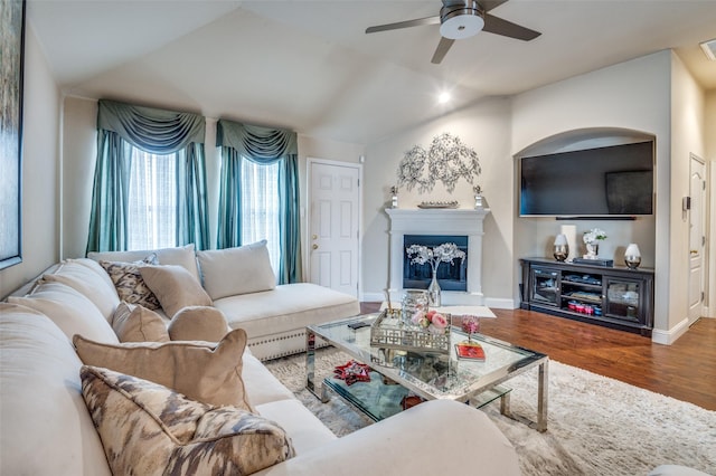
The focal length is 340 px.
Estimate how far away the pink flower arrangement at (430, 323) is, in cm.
188.2
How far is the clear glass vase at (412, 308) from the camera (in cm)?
203.3
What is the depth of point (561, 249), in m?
4.35
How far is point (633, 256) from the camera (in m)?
3.71
